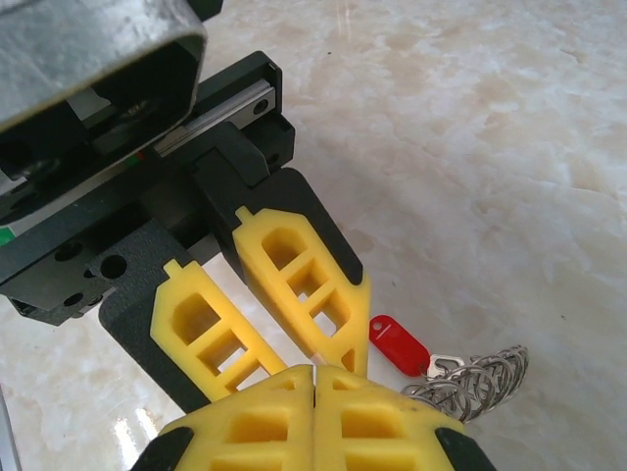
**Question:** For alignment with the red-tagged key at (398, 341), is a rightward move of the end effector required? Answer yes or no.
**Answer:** Yes.

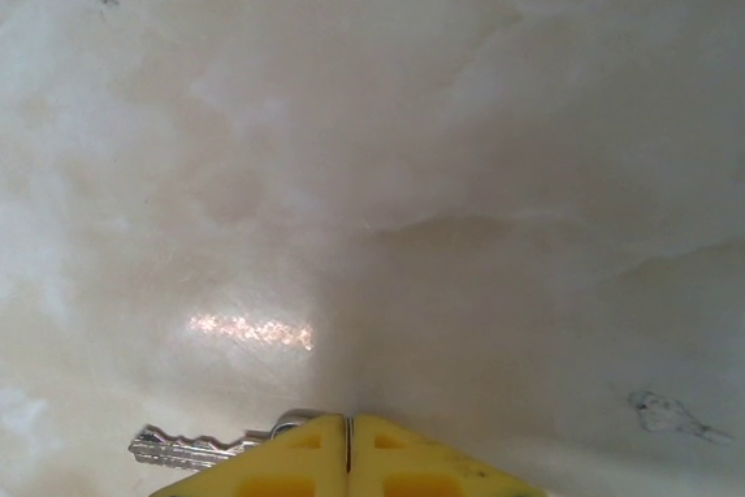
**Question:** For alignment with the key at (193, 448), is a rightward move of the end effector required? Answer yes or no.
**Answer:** No.

